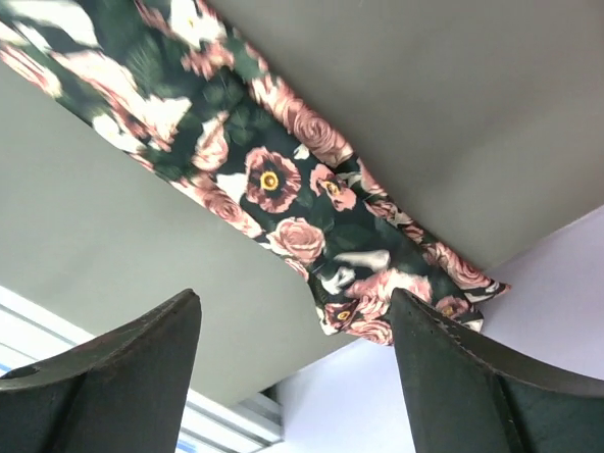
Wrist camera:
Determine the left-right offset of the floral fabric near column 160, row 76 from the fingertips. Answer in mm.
48 mm left, approximately.

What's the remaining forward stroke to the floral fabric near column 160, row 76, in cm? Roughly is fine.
The floral fabric near column 160, row 76: 6 cm.

